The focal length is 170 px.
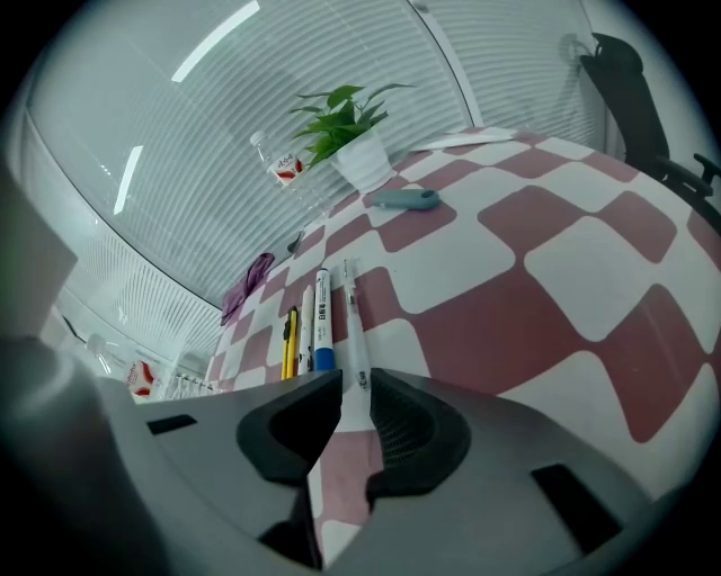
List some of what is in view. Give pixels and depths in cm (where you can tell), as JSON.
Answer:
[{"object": "grey-blue tube-shaped case", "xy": [404, 200], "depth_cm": 19.0}, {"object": "blue-capped white marker", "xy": [322, 320], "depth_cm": 15.0}, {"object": "red-and-white checked tablecloth", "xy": [530, 294]}, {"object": "yellow-and-black pen", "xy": [290, 344], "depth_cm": 16.9}, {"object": "slim white pen", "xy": [352, 320], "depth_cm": 14.5}]

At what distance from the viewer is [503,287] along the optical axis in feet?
0.298

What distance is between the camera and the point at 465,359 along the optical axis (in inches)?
3.27

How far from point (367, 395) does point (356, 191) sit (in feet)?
1.285

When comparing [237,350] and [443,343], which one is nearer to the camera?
[443,343]

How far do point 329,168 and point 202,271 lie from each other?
569 mm

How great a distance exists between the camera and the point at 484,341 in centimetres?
8.2

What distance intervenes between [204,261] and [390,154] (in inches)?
26.54

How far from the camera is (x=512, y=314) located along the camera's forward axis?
0.262ft

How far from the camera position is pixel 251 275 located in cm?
38.6

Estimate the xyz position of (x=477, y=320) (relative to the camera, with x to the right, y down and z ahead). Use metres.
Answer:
(0.072, 0.021, 0.091)

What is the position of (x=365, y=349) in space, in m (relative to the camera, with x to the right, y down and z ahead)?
(0.005, 0.048, 0.124)

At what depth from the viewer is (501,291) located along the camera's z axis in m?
0.090

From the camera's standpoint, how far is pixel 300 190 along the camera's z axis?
31.0 cm

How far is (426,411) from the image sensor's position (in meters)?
0.058

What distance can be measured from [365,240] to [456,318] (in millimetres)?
152

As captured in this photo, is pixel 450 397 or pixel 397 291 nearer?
pixel 450 397

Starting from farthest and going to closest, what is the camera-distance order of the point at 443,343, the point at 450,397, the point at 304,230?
1. the point at 304,230
2. the point at 443,343
3. the point at 450,397
